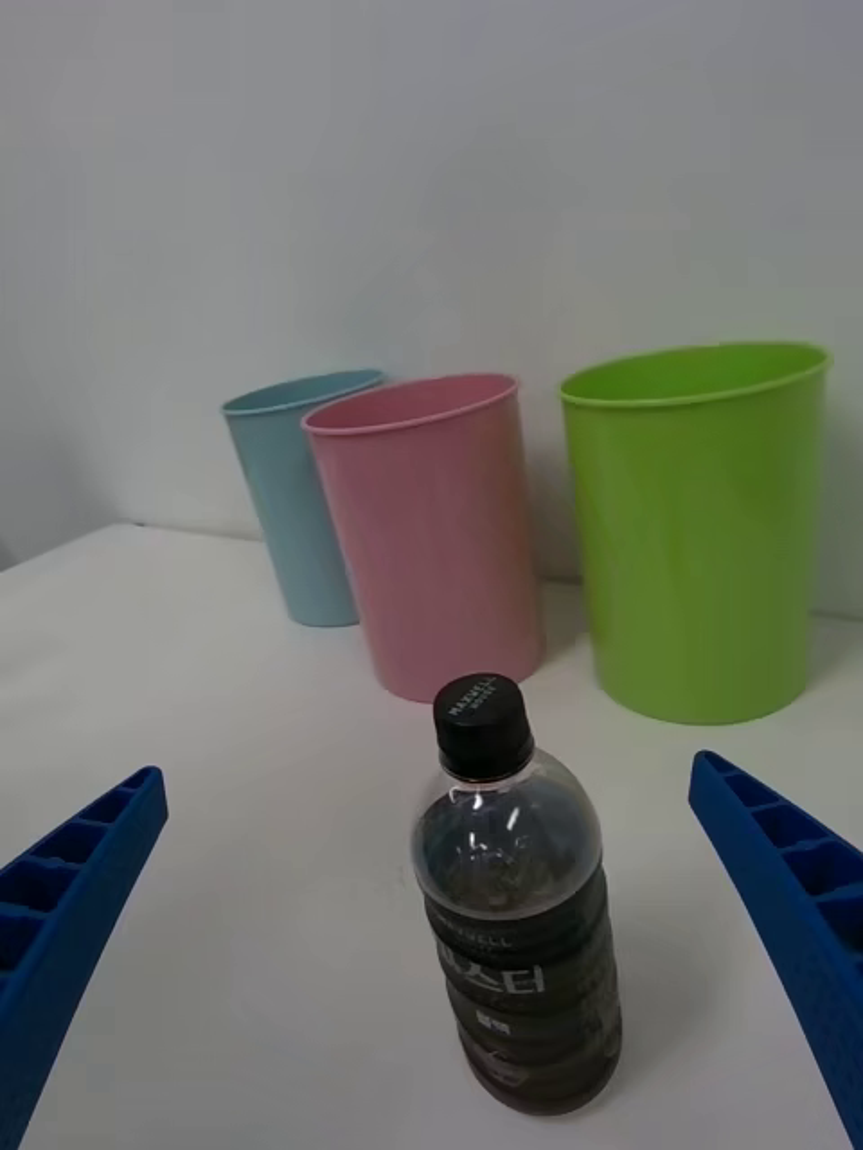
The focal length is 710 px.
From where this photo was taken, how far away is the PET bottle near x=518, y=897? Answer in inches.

Looks like 8.9 inches.

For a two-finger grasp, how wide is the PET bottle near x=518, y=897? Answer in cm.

The PET bottle near x=518, y=897: about 6.4 centimetres.

